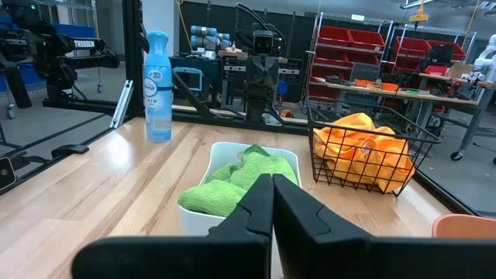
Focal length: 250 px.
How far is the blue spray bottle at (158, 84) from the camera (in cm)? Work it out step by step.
True size ≈ 23.9 cm
Edge pixels: (158, 31), (158, 141)
Apparent size = 141 − 31 = 110 px
Depth = focal length × true size / apparent size = 250 × 23.9 / 110 = 54.3 cm
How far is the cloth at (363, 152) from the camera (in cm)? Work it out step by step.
True size ≈ 18.5 cm
Edge pixels: (321, 129), (409, 177)
Apparent size = √((409 − 321)² + (177 − 129)²) = 100 px
Depth = focal length × true size / apparent size = 250 × 18.5 / 100 = 46.2 cm
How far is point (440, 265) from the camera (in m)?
0.036
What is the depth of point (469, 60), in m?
3.972
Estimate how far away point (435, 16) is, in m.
4.032
